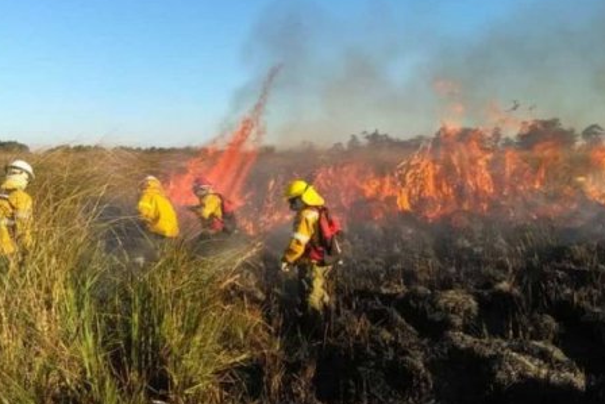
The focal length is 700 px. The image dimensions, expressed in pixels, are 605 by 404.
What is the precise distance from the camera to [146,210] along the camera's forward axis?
838cm

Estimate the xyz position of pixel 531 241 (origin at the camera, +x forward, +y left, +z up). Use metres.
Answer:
(11.76, -3.86, -0.66)

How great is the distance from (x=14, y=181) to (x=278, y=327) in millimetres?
2828

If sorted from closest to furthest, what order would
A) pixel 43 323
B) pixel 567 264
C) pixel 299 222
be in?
pixel 43 323
pixel 299 222
pixel 567 264

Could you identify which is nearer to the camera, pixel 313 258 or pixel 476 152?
pixel 313 258

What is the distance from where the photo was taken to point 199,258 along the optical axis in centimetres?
512

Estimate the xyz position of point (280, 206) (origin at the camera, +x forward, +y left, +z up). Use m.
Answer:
(15.33, 0.48, -0.09)

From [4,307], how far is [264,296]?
4540 millimetres

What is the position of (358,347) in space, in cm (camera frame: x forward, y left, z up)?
(654, -52, -135)

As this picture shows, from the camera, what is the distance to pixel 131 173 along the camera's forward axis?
8.82 meters

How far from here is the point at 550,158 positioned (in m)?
16.1

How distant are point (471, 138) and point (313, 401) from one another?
473 inches

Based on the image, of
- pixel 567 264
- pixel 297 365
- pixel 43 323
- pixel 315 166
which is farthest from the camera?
pixel 315 166

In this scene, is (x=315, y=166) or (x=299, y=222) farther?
(x=315, y=166)

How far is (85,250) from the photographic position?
4.83m

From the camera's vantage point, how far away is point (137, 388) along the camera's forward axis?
414 cm

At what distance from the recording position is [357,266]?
35.0 ft

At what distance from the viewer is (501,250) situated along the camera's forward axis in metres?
11.1

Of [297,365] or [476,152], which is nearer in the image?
[297,365]

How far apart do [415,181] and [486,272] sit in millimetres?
6107

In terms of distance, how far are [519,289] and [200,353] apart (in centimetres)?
489

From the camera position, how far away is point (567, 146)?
651 inches

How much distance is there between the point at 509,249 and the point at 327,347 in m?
5.71
